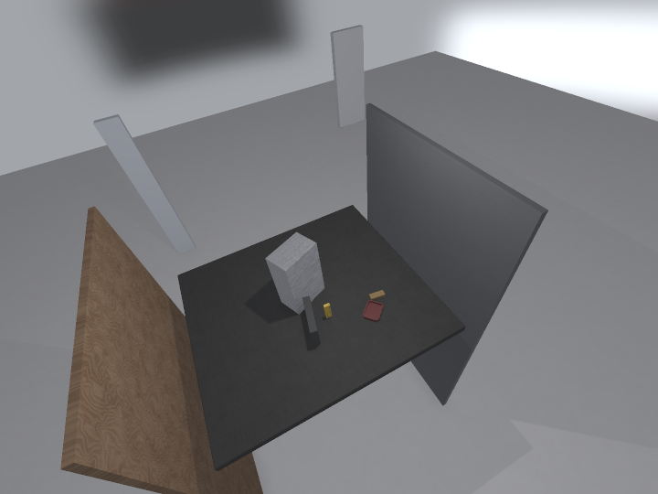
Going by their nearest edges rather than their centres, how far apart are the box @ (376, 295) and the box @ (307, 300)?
21.0 centimetres.
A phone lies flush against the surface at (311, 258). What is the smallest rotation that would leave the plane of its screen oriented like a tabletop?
90 deg.
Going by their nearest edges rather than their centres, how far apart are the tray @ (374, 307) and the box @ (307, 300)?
16.4 centimetres.
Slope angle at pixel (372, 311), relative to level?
1 deg.
